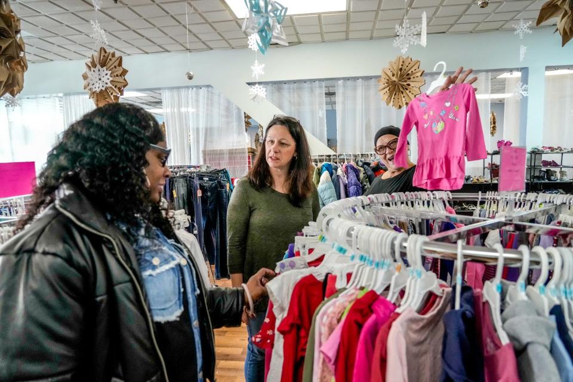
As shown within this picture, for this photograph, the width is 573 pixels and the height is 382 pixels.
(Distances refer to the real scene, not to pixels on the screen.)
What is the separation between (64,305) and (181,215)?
1.90 m

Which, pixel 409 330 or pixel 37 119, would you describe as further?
pixel 37 119

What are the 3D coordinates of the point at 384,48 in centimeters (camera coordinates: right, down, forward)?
(160, -233, 544)

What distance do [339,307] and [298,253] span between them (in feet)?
1.67

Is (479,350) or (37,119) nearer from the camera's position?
(479,350)

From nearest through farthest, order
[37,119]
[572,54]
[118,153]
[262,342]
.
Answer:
1. [118,153]
2. [262,342]
3. [572,54]
4. [37,119]

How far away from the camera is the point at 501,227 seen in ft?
3.74

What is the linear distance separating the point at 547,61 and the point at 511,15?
107cm

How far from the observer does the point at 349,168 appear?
171 inches

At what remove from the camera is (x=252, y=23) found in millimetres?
2607

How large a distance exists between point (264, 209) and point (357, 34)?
4513 millimetres

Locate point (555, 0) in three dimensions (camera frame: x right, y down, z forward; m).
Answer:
(1.59, -1.12, 1.96)

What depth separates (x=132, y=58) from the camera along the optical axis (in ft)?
19.9

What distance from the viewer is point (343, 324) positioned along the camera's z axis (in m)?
0.80

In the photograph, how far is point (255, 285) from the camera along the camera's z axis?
51.1 inches

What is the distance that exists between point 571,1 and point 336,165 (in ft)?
9.79

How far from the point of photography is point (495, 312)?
2.26ft

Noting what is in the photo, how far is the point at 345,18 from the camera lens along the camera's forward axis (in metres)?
4.63

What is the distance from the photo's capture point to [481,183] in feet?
14.5

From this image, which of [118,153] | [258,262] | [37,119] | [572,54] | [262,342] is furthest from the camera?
[37,119]

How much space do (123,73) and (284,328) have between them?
10.5 feet

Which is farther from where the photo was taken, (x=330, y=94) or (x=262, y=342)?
(x=330, y=94)

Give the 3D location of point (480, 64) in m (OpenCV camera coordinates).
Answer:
(3.05, -1.98, 5.23)
